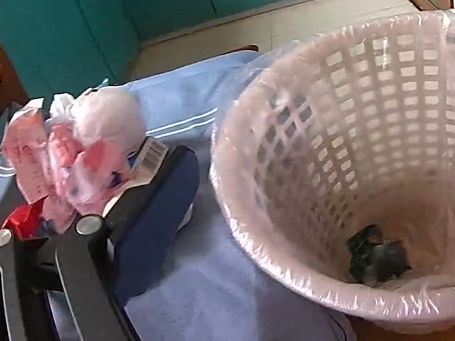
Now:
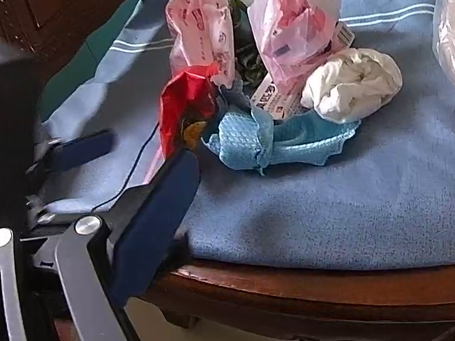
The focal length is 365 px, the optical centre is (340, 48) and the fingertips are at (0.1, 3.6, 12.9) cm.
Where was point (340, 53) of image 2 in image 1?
[131, 182]
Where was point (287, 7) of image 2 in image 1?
[67, 152]
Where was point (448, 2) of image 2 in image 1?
[224, 109]
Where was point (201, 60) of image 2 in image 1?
[37, 194]
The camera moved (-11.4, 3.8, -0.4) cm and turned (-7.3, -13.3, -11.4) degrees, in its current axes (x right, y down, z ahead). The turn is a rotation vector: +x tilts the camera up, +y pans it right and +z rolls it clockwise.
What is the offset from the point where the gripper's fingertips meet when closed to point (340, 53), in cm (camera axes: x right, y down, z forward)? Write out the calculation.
Same point in image 1: (131, 182)
Lens distortion: too large to triangulate
Depth ≈ 25.5 cm
Right of the camera = (x − centre x) × depth / focal length = (340 − 340) × 25.5 / 365 = 0.0 cm
Down from the camera = (y − centre y) × depth / focal length = (53 − 48) × 25.5 / 365 = 0.3 cm
From the fingertips = (right, down, depth) − fingertips = (0.0, 0.3, 25.5) − (0.1, 3.6, 12.9) = (-0.1, -3.3, 12.6) cm
Between the fingers? no
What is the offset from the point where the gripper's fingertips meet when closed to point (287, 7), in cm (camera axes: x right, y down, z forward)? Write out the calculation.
Same point in image 1: (67, 152)
Lens distortion: too large to triangulate
Depth ≈ 23.7 cm
Right of the camera = (x − centre x) × depth / focal length = (287 − 340) × 23.7 / 365 = -3.4 cm
Down from the camera = (y − centre y) × depth / focal length = (7 − 48) × 23.7 / 365 = -2.7 cm
From the fingertips = (right, down, depth) − fingertips = (-3.4, -2.7, 23.7) − (0.1, 3.6, 12.9) = (-3.5, -6.3, 10.8) cm
Between the fingers? no
